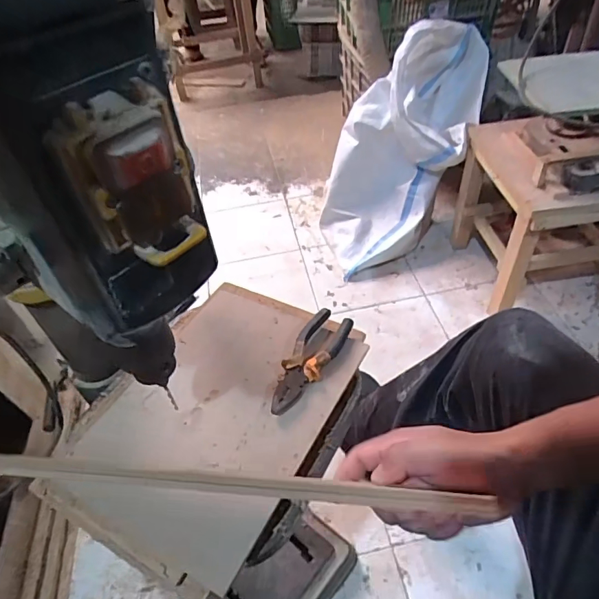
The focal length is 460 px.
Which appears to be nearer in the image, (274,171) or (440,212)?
(440,212)

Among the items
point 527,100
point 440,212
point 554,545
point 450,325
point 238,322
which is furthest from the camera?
point 440,212

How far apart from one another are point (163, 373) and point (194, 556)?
0.155 m

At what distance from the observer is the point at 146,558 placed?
1.273 ft

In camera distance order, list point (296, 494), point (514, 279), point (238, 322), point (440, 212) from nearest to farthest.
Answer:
point (296, 494)
point (238, 322)
point (514, 279)
point (440, 212)

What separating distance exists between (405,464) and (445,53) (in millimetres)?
1275

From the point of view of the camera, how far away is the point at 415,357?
44.54 inches

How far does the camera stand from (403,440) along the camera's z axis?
1.214ft

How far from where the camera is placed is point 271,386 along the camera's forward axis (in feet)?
1.620

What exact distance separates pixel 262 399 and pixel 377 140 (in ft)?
3.550

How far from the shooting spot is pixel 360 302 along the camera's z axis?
129.8cm

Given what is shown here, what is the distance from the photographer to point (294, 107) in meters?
2.336

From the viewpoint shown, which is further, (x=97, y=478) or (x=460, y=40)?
(x=460, y=40)

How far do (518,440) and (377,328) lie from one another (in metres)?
0.866

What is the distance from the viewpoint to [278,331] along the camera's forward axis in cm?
54.7

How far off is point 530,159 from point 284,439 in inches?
33.63

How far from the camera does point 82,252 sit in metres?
0.198

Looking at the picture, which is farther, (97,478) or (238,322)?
(238,322)

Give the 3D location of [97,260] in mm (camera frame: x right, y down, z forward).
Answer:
(-88, -17, 202)

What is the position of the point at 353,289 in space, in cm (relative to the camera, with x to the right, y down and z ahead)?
(15.6, -2.8, 134.0)

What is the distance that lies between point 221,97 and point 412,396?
96.02 inches

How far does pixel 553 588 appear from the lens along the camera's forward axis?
0.414 metres

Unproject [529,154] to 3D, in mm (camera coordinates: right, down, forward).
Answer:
(502, -317, 1006)
